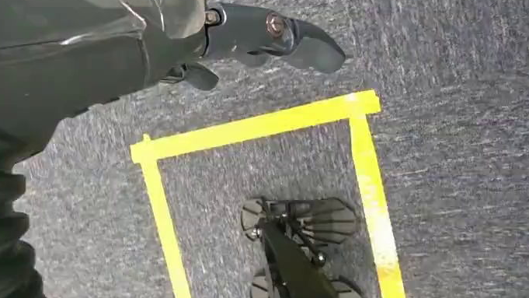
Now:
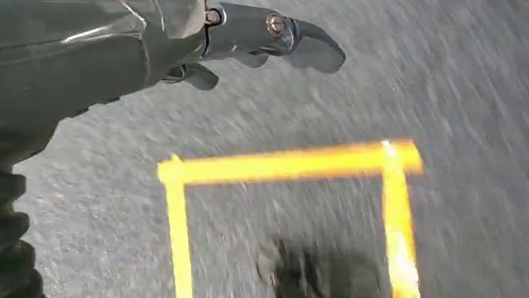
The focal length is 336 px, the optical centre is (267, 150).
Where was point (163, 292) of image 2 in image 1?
[154, 270]
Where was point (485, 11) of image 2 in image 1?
out of view
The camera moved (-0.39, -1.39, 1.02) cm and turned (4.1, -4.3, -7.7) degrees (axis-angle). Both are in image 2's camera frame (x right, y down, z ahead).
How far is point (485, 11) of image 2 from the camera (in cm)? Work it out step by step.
Same point in image 1: out of view, so can't triangulate
Estimated depth ≈ 30.8 cm
